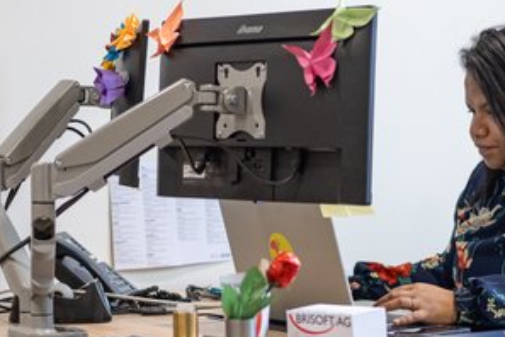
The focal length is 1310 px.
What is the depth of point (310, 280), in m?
1.911
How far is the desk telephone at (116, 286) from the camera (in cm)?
215.6
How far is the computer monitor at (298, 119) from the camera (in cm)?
186.2
